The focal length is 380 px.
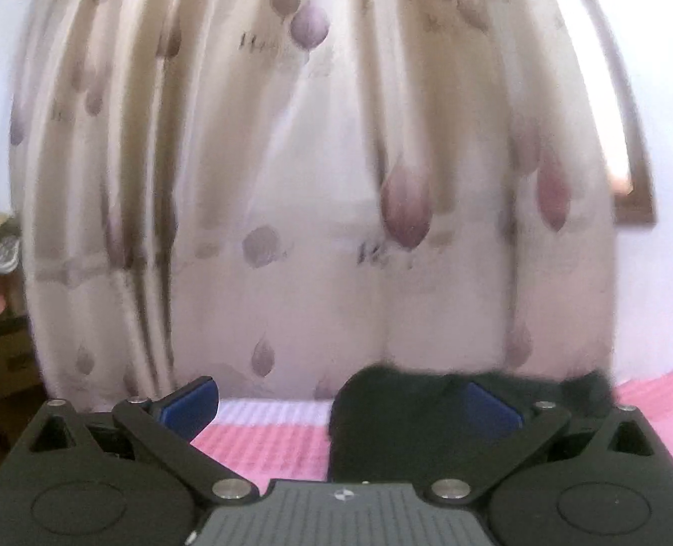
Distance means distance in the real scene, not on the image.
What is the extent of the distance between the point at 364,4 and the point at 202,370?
82.8 centimetres

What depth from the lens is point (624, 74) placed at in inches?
21.47

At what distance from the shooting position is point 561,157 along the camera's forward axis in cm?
56.1

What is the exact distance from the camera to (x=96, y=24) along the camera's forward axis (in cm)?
79.6

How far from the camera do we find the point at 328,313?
2.323 ft

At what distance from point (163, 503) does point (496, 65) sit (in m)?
0.746

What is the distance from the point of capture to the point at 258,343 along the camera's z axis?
742 mm

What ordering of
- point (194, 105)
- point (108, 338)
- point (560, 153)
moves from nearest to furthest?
point (560, 153), point (194, 105), point (108, 338)

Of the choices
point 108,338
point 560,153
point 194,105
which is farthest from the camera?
point 108,338

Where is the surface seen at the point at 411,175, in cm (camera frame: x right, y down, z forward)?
(12.4, -16.3, 59.7)

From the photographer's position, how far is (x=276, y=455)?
503 millimetres

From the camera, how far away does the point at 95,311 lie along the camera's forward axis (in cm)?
78.6

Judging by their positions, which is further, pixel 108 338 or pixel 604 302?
pixel 108 338

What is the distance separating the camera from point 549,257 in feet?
1.895

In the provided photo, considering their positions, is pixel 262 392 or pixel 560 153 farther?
pixel 262 392

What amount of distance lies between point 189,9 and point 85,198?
1.765 feet

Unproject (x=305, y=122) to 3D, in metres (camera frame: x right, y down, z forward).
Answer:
(-0.063, -0.301, 0.701)

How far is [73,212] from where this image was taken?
806mm

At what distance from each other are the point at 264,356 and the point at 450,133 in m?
0.565

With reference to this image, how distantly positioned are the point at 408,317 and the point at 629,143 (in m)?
0.606

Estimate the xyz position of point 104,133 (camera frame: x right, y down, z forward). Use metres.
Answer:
(-0.576, -0.356, 0.751)

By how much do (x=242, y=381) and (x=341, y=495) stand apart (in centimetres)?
74.7

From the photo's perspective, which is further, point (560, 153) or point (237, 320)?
point (237, 320)
